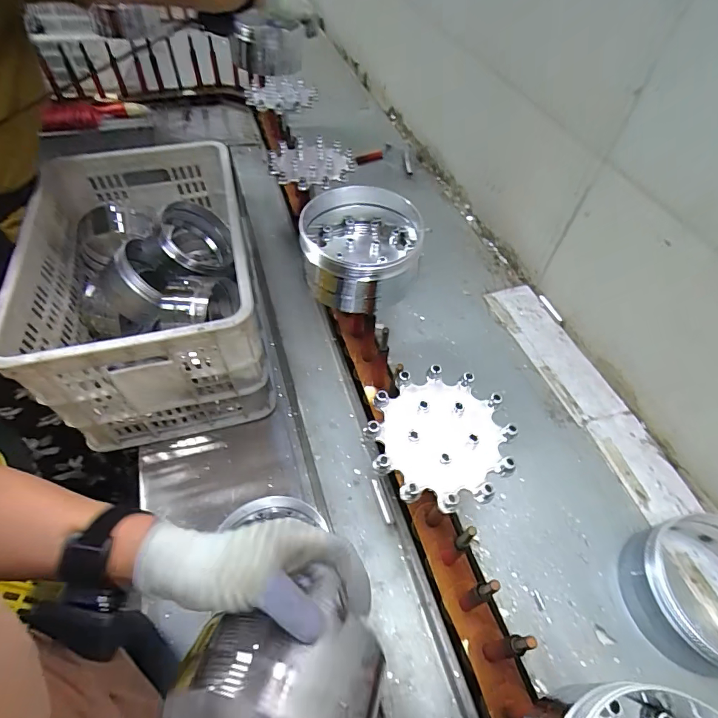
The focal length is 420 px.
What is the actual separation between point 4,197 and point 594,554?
1.048 meters

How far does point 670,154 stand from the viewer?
531 millimetres

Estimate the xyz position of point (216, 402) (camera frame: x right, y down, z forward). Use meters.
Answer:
(-0.261, 0.080, 0.761)

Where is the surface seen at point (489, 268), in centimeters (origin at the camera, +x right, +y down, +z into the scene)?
(26.2, -18.1, 83.9)

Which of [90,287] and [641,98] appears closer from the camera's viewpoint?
[641,98]

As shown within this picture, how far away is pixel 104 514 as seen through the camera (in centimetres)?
32.8

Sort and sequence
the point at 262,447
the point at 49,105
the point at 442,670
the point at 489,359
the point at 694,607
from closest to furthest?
1. the point at 442,670
2. the point at 694,607
3. the point at 489,359
4. the point at 262,447
5. the point at 49,105

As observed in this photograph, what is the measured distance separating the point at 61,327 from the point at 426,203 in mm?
788

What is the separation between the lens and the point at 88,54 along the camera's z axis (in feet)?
3.732

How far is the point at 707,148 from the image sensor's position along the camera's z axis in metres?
0.507

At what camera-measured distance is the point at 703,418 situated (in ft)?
1.897

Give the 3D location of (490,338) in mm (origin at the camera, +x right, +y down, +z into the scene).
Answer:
(233, -36, 735)

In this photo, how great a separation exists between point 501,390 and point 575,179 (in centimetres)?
35.4

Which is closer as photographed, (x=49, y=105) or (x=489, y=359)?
(x=489, y=359)

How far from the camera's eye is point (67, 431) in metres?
0.978

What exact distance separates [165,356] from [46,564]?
344 millimetres

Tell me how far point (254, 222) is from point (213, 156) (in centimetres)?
15.4

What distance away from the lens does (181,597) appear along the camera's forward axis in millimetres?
308

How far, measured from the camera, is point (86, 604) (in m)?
0.311

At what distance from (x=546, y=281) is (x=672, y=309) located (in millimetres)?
215

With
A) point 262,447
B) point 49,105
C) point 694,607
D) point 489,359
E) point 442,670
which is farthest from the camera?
point 49,105

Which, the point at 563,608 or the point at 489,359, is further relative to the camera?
the point at 489,359

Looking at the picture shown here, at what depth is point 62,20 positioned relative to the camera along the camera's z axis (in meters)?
1.331
